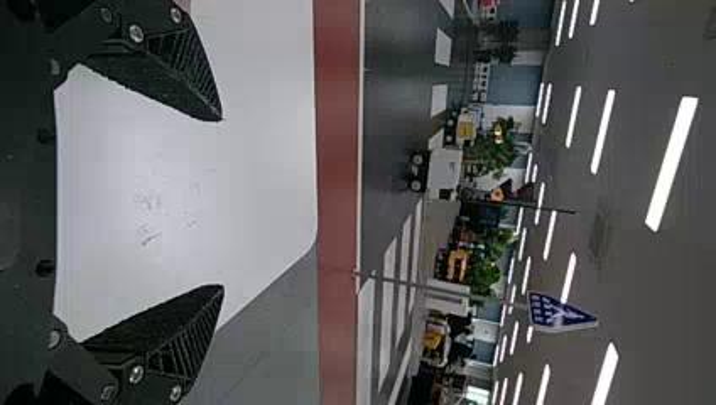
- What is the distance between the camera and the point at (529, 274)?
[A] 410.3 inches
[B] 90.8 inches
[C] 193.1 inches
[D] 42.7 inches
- [A]
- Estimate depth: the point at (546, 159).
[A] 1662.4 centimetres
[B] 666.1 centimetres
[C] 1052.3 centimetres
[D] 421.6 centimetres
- [C]
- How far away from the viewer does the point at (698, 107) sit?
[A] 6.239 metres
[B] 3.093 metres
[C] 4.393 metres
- [B]
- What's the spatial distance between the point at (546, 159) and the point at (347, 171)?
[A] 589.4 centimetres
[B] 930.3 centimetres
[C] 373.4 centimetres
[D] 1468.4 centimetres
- [B]
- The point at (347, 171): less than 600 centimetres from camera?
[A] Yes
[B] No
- [A]
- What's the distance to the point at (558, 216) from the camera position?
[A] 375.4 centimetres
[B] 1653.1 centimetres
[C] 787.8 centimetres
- [C]
